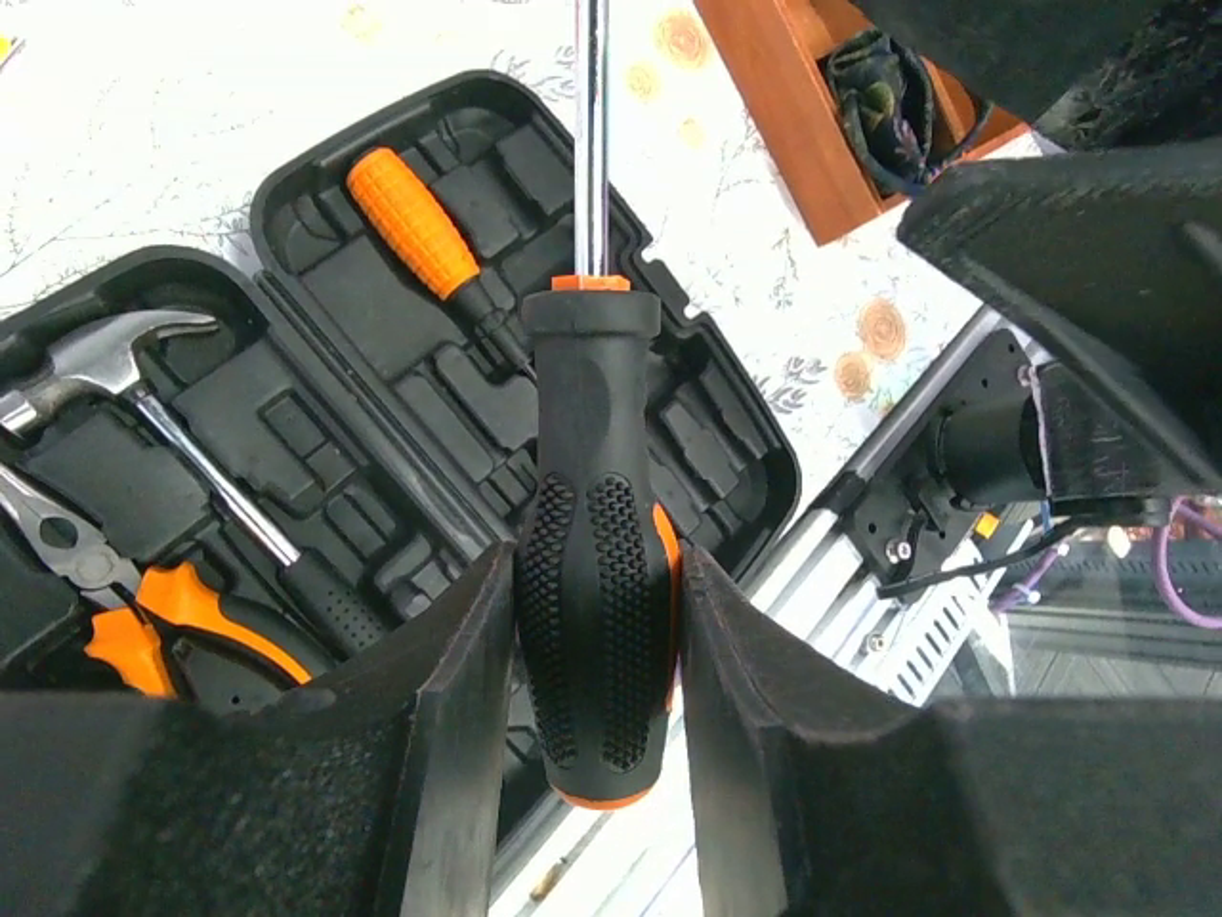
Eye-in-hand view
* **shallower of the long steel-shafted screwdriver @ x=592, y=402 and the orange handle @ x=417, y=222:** long steel-shafted screwdriver
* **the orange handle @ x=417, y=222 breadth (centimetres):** 2.7
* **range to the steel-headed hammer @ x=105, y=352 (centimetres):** 25.0
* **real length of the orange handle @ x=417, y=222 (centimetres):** 6.3
